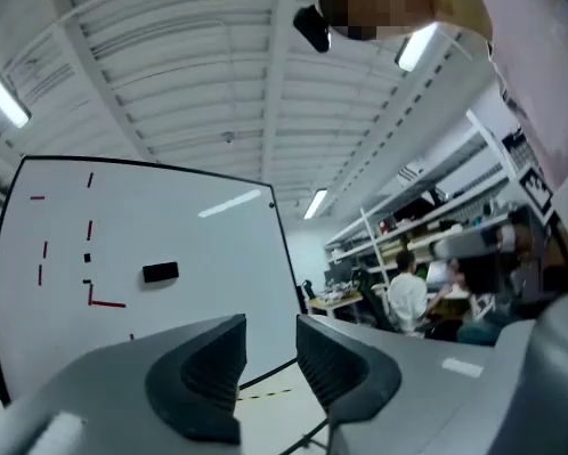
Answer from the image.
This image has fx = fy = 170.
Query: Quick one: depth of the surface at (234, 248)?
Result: 0.68 metres
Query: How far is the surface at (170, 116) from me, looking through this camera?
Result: 1.45 metres
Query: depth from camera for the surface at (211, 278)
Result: 0.57 metres
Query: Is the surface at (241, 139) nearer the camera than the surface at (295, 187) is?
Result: yes
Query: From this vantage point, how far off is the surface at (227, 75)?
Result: 1.24 metres
